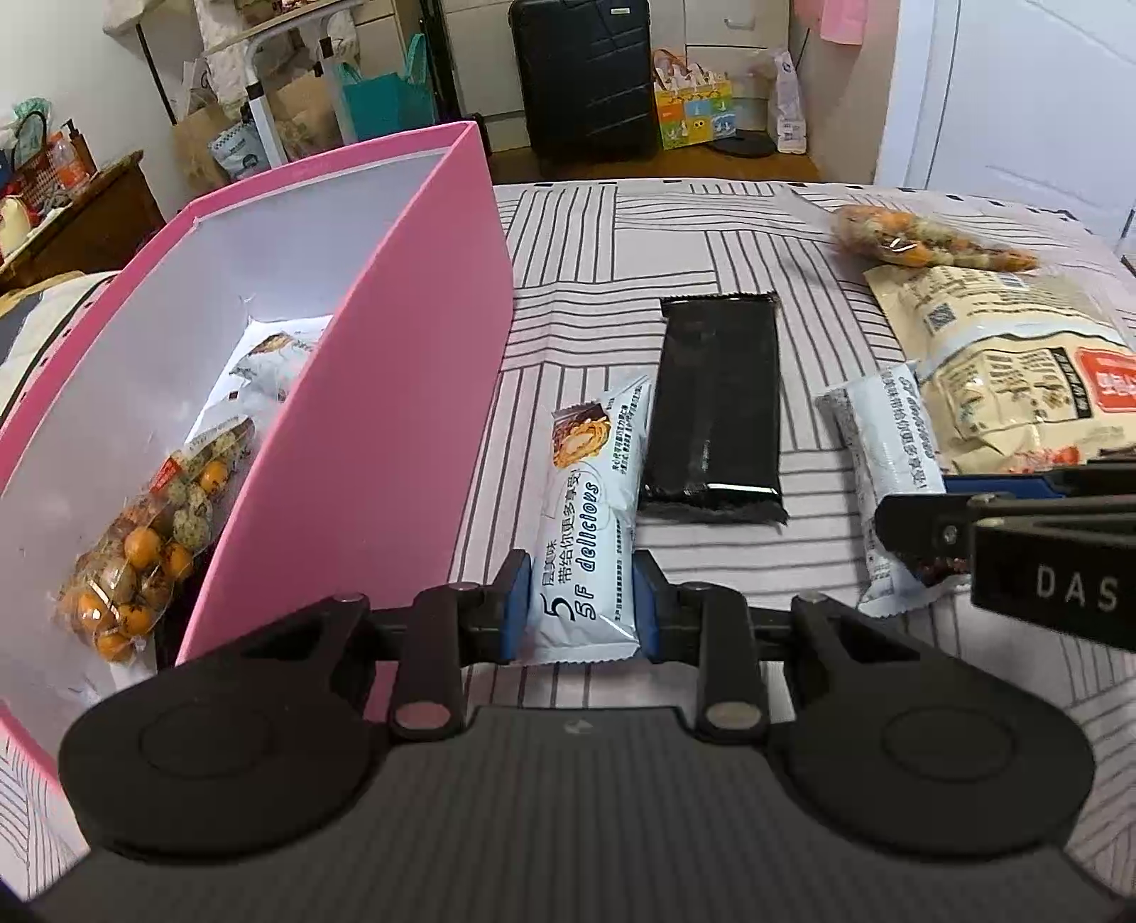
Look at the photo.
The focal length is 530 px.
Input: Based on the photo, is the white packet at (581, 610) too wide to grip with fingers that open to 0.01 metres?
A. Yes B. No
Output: A
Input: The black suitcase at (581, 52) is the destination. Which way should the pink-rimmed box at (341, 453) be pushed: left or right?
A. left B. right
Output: B
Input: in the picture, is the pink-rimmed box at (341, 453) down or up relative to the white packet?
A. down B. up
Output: B
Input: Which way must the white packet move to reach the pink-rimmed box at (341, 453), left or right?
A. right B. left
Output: B
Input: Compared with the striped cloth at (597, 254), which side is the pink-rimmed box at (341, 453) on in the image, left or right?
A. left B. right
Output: A
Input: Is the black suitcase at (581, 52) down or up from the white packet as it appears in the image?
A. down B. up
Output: B
